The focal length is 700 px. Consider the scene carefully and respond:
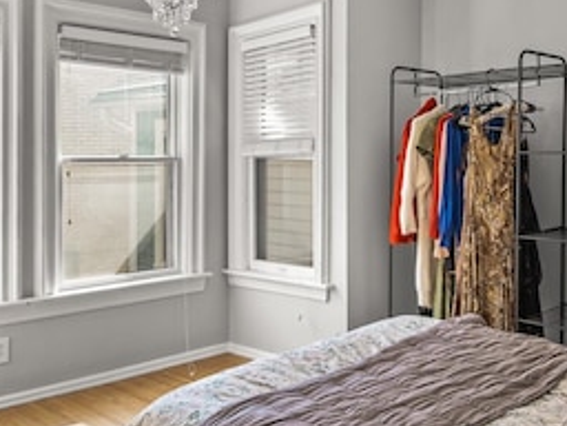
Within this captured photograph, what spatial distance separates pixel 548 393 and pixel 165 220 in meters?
2.97

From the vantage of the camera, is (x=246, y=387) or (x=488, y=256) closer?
(x=246, y=387)

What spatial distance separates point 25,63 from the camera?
391cm

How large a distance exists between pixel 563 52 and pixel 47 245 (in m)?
2.97

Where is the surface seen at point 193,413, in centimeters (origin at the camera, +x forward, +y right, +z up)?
(207, -24, -56)

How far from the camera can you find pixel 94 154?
424cm

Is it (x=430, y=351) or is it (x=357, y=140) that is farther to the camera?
(x=357, y=140)

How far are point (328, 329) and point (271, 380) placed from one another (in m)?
1.86

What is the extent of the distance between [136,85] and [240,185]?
2.94 ft

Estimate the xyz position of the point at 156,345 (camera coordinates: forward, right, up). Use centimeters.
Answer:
(450, -76, -80)

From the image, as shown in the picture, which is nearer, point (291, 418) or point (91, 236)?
point (291, 418)

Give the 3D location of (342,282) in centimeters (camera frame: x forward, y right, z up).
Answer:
(399, 34, -39)

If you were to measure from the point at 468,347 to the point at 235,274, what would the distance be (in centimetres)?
236

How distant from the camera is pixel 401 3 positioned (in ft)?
13.5

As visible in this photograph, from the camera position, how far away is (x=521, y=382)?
2174 millimetres

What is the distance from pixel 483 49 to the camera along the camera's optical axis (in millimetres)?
3866

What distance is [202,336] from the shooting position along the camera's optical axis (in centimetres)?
472

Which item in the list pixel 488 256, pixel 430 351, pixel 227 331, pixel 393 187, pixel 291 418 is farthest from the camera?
pixel 227 331

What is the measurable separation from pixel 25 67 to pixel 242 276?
5.85 feet

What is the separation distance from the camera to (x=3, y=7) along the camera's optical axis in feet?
12.5

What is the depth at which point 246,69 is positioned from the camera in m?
4.57

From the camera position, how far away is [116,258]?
440 cm

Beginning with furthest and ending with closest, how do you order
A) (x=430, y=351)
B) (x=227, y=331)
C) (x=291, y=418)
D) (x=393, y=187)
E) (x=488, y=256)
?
(x=227, y=331)
(x=393, y=187)
(x=488, y=256)
(x=430, y=351)
(x=291, y=418)
